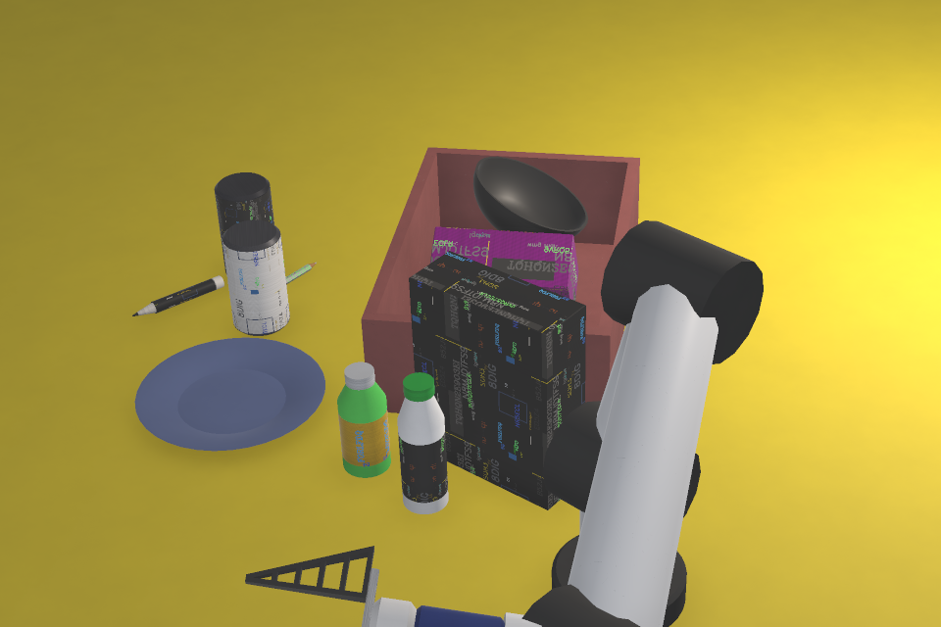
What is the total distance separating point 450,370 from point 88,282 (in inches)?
23.51

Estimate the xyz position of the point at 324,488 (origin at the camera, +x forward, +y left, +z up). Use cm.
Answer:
(168.9, 14.8, -17.8)

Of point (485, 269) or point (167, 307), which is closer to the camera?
point (485, 269)

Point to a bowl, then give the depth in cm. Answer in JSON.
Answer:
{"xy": [525, 198], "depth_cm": 197.8}

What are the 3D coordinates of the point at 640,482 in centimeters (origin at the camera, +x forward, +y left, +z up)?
(122.7, -12.6, -12.5)

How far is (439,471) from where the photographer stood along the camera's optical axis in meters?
1.629

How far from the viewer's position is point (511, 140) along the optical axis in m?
2.301

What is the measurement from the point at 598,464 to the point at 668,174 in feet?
3.281

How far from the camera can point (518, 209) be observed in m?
1.970

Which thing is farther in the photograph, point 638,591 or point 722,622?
point 722,622

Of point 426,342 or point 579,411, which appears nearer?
point 579,411

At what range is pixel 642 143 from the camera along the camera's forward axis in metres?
2.282

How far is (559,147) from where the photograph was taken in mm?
2280

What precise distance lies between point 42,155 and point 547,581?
3.630 ft

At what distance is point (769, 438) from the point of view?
5.688ft

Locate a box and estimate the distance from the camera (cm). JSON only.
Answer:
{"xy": [498, 367], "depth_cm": 159.6}

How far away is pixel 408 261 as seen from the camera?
1.892 meters

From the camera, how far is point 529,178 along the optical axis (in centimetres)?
198.0

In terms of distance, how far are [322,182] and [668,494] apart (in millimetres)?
1092
